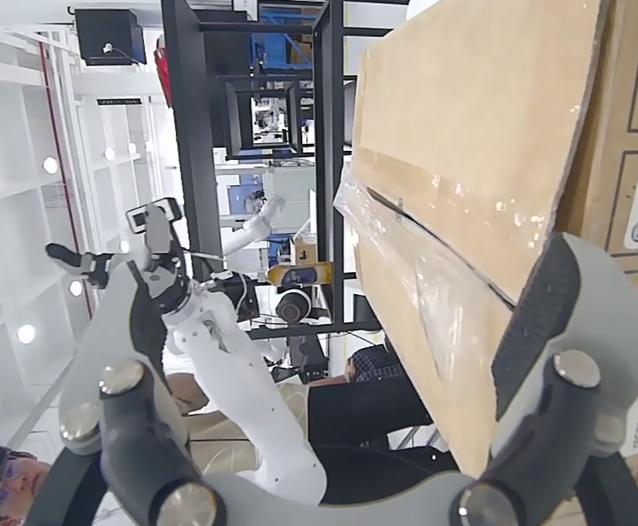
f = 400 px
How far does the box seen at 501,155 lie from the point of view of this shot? 14.1 centimetres
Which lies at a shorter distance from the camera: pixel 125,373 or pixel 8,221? pixel 125,373
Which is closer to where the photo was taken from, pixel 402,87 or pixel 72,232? pixel 402,87
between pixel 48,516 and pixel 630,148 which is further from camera pixel 630,148
